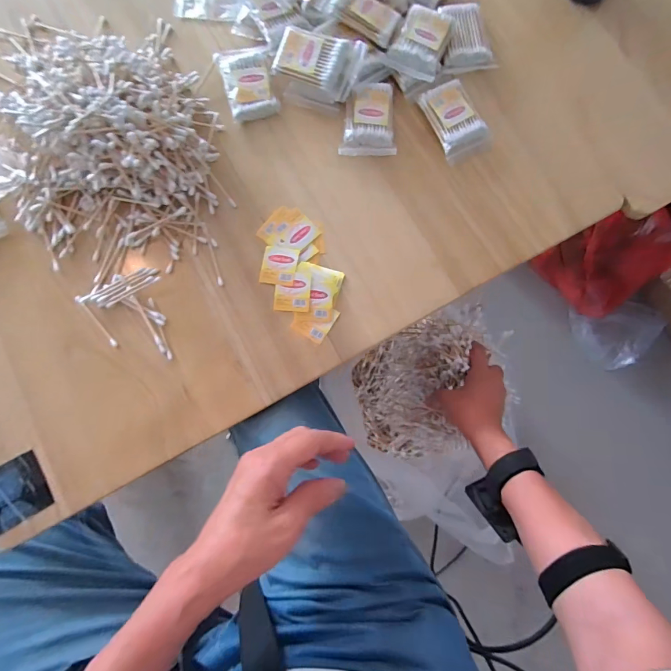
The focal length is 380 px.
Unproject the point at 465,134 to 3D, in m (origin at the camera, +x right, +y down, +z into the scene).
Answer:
(0.150, -0.232, 0.442)

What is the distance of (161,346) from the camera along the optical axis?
0.41 metres

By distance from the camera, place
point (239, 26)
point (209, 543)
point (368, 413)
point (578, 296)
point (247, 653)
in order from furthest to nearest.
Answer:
point (578, 296) > point (368, 413) > point (239, 26) > point (247, 653) > point (209, 543)

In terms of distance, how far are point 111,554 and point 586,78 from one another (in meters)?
0.83

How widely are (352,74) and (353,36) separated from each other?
5.2 centimetres

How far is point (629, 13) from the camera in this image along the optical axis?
0.49 metres

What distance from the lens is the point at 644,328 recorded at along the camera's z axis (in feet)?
3.06

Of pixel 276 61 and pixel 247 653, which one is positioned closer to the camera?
pixel 247 653

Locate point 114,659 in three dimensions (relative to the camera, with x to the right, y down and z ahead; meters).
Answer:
(-0.134, 0.197, 0.232)

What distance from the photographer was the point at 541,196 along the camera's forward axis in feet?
1.47

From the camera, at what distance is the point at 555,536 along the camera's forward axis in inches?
13.41

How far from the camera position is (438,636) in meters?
0.32

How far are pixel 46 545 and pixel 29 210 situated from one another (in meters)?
0.38

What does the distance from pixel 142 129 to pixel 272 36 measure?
19.4 centimetres

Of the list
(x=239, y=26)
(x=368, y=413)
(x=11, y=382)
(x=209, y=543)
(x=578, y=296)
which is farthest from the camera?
(x=578, y=296)

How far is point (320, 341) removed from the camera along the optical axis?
416 millimetres

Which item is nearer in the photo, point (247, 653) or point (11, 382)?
point (247, 653)

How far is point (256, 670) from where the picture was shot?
0.990ft

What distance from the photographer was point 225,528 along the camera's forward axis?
26.3 cm

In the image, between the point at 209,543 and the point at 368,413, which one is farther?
the point at 368,413

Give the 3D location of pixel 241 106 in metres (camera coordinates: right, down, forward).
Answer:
(-0.109, -0.266, 0.444)

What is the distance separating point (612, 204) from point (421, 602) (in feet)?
1.56

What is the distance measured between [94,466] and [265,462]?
9.06 inches
